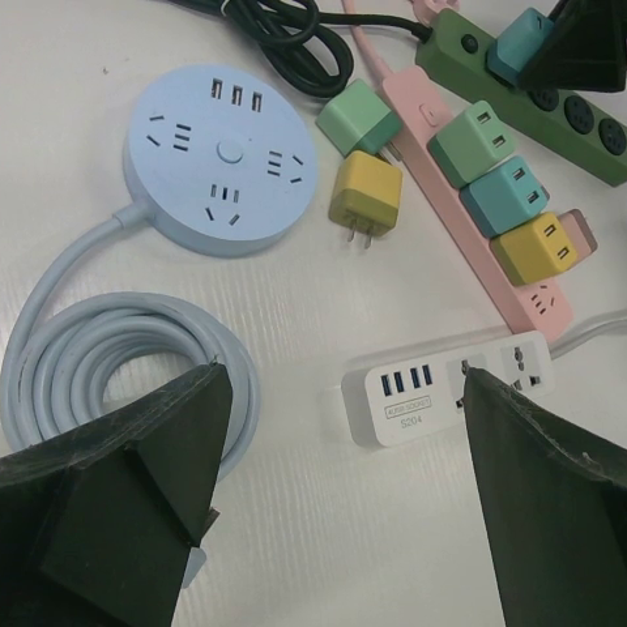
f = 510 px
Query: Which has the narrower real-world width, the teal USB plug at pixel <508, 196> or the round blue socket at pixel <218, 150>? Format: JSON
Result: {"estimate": "teal USB plug"}
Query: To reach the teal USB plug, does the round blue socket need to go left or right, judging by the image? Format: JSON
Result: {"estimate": "right"}
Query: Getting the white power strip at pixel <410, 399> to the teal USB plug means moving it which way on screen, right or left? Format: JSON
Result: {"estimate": "right"}
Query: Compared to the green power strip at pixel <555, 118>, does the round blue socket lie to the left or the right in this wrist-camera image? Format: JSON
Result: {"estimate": "left"}
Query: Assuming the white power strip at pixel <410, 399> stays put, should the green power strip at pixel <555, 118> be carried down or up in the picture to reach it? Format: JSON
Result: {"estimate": "down"}
